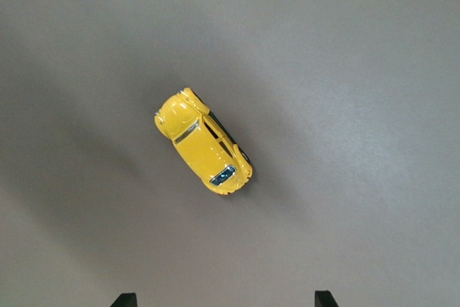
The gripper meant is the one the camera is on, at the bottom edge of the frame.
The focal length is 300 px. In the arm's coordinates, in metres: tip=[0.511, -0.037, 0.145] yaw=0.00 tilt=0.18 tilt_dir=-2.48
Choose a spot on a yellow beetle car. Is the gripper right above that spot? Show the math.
Yellow beetle car: at (185, 120)
Where the gripper would land: (253, 216)
Offset right in the image ≈ -0.050 m
Offset up in the image ≈ 0.093 m
Image right, in the arm's axes = (cos(yaw), sin(yaw)) = (cos(0.00), sin(0.00)) = (1.000, 0.000)
Image up, in the arm's axes = (-sin(yaw), cos(yaw)) = (0.000, 1.000)
Move = offset right * image right + offset up * image up = -0.050 * (1.000, 0.000) + 0.093 * (0.000, 1.000) = (-0.050, 0.093) m
Target = tip + move = (0.511, -0.037) + (-0.050, 0.093) = (0.461, 0.056) m
Length of the move = sqrt((-0.050)^2 + 0.093^2) = 0.106 m
Lined up (within 0.02 m)? 0.106 >= 0.02, so no
